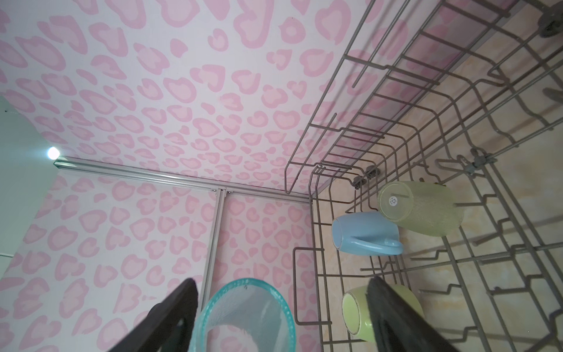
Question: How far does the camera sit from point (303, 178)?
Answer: 794 mm.

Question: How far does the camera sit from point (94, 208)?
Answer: 673 mm.

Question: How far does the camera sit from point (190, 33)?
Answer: 365 mm.

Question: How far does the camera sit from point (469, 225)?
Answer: 302 mm.

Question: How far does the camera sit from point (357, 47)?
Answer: 371 mm.

